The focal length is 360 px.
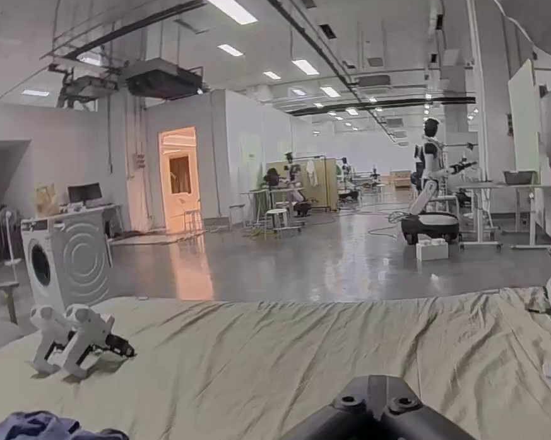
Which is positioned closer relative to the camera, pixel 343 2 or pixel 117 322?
pixel 117 322

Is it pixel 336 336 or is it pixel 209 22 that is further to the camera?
pixel 209 22

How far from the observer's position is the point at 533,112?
3.118m

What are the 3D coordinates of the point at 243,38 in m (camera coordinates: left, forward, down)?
(0.888, 7.446, -3.978)

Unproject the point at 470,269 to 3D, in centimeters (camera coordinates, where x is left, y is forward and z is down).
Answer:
(-173.8, 287.4, 45.1)

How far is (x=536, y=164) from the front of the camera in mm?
3081

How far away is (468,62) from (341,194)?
152.01 inches

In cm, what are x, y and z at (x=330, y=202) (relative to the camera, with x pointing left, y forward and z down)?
(-113.1, 741.7, -36.3)

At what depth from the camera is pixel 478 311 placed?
922 mm

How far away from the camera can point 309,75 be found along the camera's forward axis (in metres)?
7.827

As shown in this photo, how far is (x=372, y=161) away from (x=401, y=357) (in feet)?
22.766

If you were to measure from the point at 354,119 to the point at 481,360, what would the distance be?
7.269 m

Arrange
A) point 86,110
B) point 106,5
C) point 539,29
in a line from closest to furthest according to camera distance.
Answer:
point 539,29 < point 106,5 < point 86,110

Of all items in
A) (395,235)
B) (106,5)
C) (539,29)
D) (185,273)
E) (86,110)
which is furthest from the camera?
(86,110)

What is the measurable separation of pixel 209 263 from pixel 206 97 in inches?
175.36

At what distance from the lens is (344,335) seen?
0.935m

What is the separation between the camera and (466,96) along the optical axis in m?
6.445

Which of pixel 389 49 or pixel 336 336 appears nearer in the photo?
pixel 336 336

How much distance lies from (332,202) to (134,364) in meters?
6.718

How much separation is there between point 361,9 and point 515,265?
6.742 metres

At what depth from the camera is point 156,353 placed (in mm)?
959

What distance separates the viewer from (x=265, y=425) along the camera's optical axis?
23.45 inches

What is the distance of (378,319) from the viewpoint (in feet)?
3.285
